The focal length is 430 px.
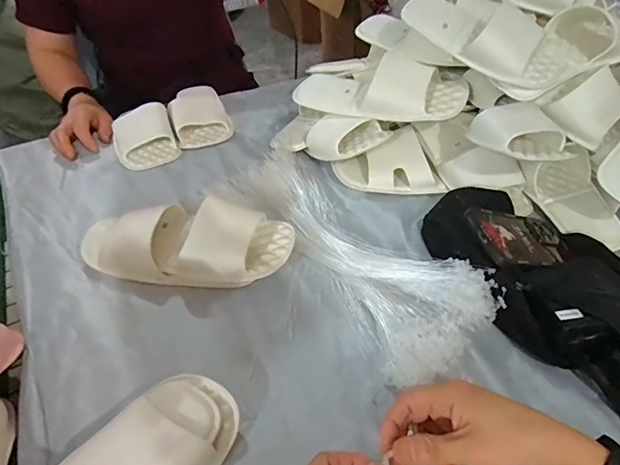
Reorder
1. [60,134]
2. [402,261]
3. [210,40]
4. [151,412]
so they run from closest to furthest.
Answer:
1. [151,412]
2. [402,261]
3. [60,134]
4. [210,40]

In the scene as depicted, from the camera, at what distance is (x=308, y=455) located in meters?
0.379

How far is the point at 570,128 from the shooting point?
1.871 ft

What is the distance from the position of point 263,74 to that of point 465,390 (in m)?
2.758

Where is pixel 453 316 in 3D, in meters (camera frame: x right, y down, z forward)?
(0.150, 0.088, 0.437)

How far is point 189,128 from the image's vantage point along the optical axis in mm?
772

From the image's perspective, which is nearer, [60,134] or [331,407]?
[331,407]

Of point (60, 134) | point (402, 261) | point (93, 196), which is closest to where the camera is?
point (402, 261)

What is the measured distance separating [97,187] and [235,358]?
0.394 meters

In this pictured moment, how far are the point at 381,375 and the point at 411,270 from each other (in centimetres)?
12.2

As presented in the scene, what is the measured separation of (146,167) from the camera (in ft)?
2.327

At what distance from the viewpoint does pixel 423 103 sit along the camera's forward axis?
24.17 inches

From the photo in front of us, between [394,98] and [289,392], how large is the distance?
17.47 inches

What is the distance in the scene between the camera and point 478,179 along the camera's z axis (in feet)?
1.992

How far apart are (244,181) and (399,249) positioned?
0.863 ft

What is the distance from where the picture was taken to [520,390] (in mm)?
397

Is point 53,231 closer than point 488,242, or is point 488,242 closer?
point 488,242

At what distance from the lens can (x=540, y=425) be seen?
0.924ft

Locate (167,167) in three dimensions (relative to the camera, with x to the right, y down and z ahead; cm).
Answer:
(-22.8, -10.5, 71.1)

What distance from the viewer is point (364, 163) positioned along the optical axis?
2.140ft

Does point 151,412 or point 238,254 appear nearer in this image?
point 151,412

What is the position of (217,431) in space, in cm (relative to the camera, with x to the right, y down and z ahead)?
(-7.7, 16.8, 36.7)

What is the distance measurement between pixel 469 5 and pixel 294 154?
358 millimetres
